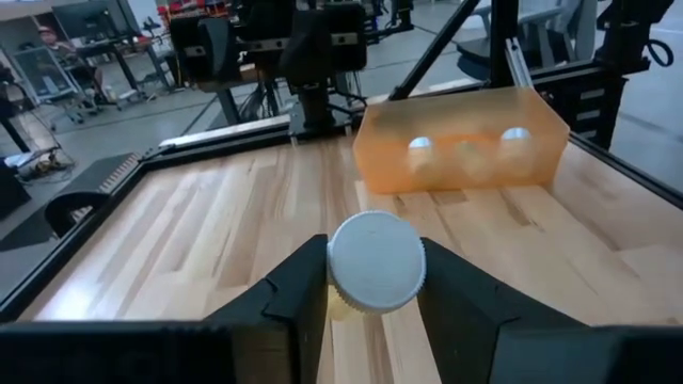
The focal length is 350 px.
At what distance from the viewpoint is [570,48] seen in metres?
1.882

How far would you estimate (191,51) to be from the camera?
339mm

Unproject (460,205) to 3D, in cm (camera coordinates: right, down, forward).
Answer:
(14.0, 1.2, 41.6)

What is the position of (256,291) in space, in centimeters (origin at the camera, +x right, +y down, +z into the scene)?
(-1.8, 2.0, 7.0)

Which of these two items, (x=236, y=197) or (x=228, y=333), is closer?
(x=228, y=333)

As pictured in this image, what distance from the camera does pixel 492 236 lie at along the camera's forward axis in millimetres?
362

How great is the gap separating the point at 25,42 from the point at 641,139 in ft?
19.933

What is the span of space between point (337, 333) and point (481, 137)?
394mm

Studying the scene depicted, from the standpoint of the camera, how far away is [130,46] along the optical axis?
4.615 metres

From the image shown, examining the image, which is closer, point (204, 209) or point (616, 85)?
point (204, 209)

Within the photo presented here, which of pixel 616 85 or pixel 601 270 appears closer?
pixel 601 270

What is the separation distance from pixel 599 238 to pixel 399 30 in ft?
5.334

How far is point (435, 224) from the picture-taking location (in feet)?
1.298

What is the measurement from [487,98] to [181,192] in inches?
20.65

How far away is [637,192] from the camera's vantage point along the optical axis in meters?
0.376

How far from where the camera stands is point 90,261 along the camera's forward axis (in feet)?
1.514

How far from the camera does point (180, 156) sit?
2.280 feet

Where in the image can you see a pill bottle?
(376, 261)
